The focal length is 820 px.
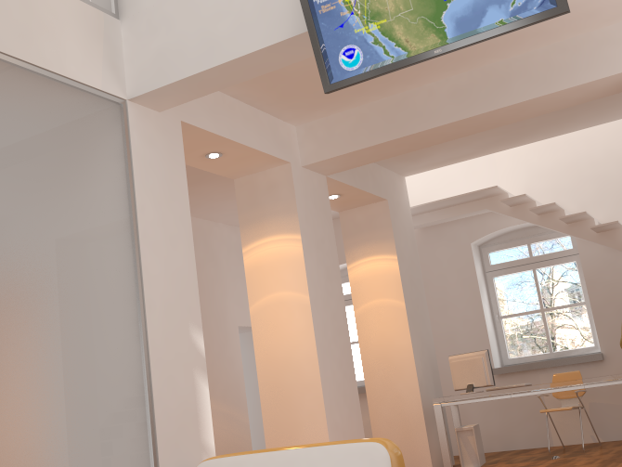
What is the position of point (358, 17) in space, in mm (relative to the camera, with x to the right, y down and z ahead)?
(268, -1214, 4589)

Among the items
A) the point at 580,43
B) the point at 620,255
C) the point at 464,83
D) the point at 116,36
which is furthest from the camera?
the point at 620,255

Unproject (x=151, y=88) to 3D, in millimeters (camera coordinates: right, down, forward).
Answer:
(-1069, -972, 5453)

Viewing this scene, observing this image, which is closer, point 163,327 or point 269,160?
point 163,327

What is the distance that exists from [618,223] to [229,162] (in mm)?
4476

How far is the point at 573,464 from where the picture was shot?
309 inches

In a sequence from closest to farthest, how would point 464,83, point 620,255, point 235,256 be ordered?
1. point 464,83
2. point 620,255
3. point 235,256

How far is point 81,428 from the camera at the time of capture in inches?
180

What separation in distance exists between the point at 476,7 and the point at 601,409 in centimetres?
698

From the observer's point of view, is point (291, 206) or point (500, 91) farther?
point (291, 206)

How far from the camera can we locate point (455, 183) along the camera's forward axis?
11.1 meters

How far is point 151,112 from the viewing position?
18.9 feet

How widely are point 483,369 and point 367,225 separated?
2059 millimetres

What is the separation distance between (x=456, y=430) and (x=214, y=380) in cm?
307

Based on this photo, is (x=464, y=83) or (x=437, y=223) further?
(x=437, y=223)

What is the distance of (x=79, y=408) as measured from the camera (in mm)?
4593

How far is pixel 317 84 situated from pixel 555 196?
4788 millimetres

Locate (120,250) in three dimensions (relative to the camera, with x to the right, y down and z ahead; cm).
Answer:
(-121, 11, 518)

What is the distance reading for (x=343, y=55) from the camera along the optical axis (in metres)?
4.66

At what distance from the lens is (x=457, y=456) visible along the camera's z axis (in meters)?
10.6

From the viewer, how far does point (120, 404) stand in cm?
489

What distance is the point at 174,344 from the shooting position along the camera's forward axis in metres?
5.44

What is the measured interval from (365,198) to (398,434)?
2.60 metres
